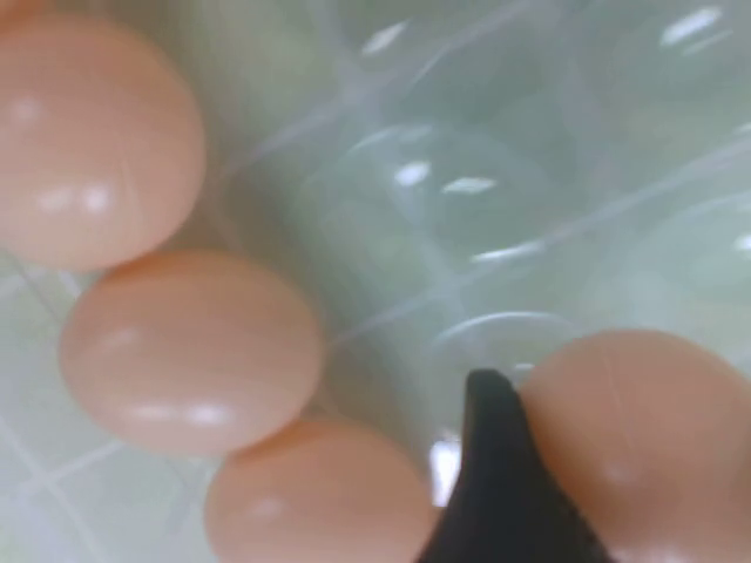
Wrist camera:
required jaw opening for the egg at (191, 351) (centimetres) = 5.3
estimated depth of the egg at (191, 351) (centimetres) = 13.8
